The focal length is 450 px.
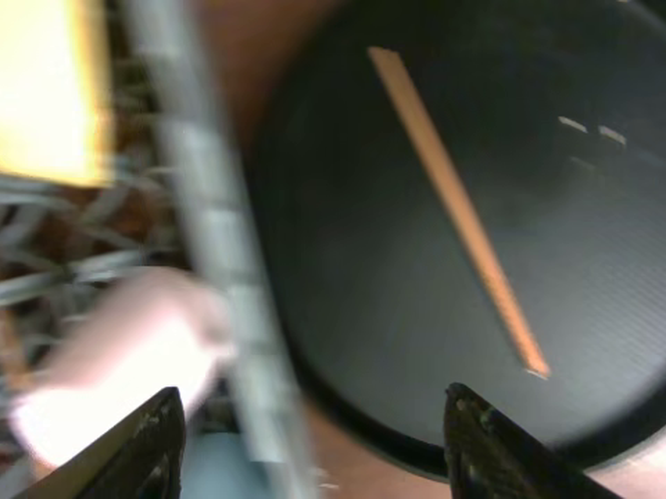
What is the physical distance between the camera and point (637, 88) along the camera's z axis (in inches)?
12.34

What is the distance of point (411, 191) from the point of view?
0.303 m

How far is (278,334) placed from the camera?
28.4 cm

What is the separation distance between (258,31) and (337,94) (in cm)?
6.6

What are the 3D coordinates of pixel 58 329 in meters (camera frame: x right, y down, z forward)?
(-0.172, 0.050, 0.275)

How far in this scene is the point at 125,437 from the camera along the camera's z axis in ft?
0.227

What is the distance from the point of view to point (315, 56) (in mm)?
290

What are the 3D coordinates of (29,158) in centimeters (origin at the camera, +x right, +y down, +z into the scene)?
(-12.9, -3.9, 18.6)

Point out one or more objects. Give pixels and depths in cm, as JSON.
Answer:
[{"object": "pale pink cup", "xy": [124, 362], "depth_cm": 19.2}, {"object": "blurred yellow bowl", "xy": [13, 89], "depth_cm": 16.2}, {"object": "grey dishwasher rack", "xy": [212, 279], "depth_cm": 23.1}, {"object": "wooden chopstick", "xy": [455, 208], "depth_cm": 30.6}]

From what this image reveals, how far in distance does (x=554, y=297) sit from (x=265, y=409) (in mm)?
220

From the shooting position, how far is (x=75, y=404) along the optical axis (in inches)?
7.15

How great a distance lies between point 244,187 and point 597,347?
269 mm

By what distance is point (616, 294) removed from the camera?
322 mm

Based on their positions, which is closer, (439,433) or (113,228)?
(113,228)

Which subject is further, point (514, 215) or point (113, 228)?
point (514, 215)

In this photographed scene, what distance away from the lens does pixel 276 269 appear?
296 millimetres

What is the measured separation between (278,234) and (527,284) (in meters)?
0.175
